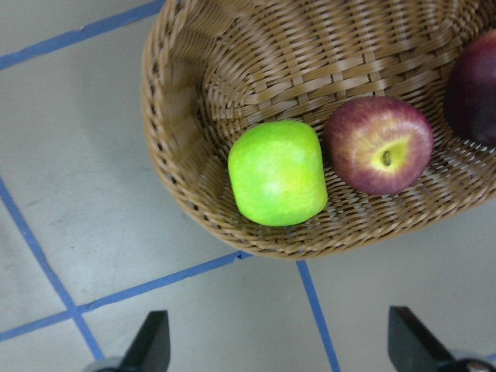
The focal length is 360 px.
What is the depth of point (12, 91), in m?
0.30
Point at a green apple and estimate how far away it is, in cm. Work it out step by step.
Pixel: (291, 186)
Edges: (269, 123), (283, 225)
Size in the image = sqrt((283 - 269)^2 + (225 - 123)^2) = 103 px
Actual size ≈ 8.0 cm
Depth = focal length * actual size / size in the image = 360 * 8.0 / 103 = 28.0 cm
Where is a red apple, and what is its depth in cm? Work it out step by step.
Pixel: (377, 137)
Edges: (326, 145), (432, 145)
Size in the image = 432 - 326 = 106 px
Actual size ≈ 7.9 cm
Depth = focal length * actual size / size in the image = 360 * 7.9 / 106 = 26.8 cm
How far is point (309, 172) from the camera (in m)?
0.27
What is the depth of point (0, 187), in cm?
32.7
